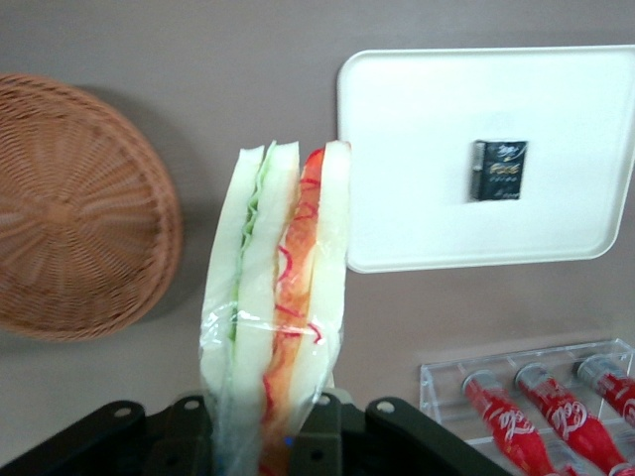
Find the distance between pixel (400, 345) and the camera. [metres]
0.558 m
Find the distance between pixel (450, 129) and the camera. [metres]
0.464 m
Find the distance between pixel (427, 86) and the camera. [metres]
0.447 m
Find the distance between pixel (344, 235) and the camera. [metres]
0.131 m
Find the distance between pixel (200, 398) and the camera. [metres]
0.109 m
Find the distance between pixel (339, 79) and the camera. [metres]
0.436 m
